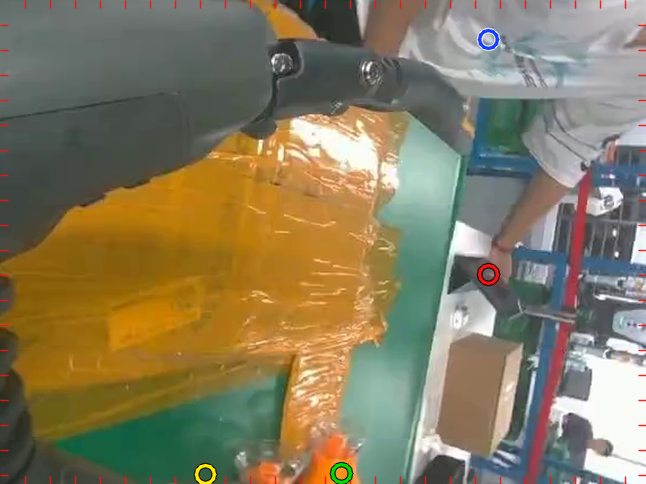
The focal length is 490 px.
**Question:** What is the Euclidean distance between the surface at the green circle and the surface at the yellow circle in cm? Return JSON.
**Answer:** {"value_cm": 18.2}

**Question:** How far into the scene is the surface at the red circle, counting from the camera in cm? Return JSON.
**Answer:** {"value_cm": 93.9}

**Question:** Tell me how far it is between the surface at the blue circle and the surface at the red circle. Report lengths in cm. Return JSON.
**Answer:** {"value_cm": 44.6}

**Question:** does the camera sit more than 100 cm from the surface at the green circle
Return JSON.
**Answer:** {"value": false}

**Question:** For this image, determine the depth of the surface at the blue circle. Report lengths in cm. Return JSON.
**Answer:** {"value_cm": 69.0}

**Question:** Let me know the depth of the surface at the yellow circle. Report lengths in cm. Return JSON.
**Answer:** {"value_cm": 42.0}

